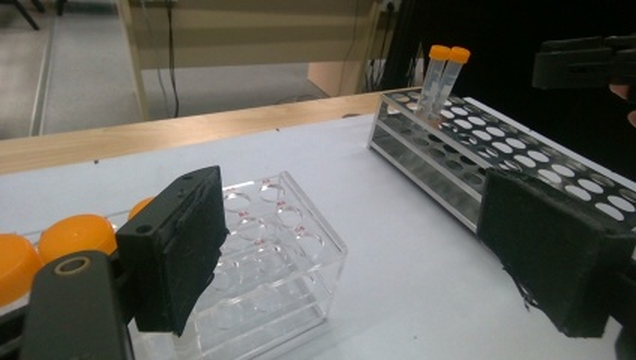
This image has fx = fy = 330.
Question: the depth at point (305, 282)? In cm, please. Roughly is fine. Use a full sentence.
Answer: The estimated depth of point (305, 282) from the camera is 21 centimetres.

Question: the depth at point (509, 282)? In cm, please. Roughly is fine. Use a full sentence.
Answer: The estimated depth of point (509, 282) from the camera is 27 centimetres.

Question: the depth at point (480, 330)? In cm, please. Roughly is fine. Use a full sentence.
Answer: The estimated depth of point (480, 330) from the camera is 23 centimetres.

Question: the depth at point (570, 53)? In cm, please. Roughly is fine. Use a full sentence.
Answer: The estimated depth of point (570, 53) from the camera is 21 centimetres.

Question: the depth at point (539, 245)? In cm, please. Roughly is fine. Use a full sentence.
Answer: The estimated depth of point (539, 245) from the camera is 7 centimetres.

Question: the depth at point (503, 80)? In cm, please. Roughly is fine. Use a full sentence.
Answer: The estimated depth of point (503, 80) from the camera is 117 centimetres.

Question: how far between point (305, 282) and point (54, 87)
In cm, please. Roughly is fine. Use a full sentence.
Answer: The 3D distance between point (305, 282) and point (54, 87) comes to 228 centimetres.

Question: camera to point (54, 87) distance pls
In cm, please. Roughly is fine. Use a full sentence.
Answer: The camera's distance to point (54, 87) comes out to 184 centimetres.

